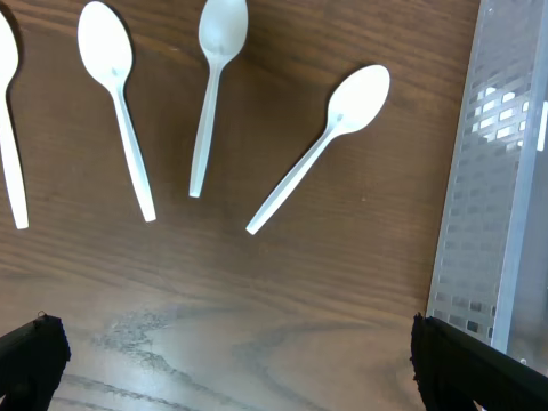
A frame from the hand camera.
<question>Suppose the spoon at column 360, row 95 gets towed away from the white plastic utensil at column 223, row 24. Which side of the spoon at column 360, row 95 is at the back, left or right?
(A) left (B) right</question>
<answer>A</answer>
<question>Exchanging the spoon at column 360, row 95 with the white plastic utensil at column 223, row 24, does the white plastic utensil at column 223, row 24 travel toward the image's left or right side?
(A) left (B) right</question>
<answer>B</answer>
